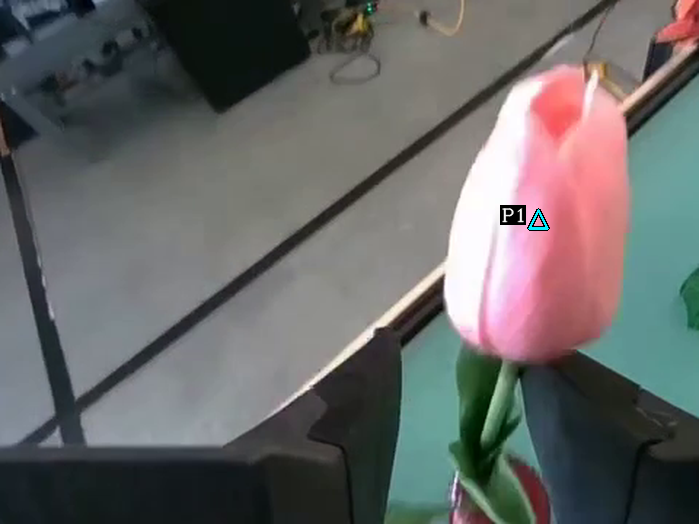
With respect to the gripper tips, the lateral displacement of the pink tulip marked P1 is 0.9 cm to the right.
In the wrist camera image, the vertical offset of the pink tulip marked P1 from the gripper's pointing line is 3.7 cm up.
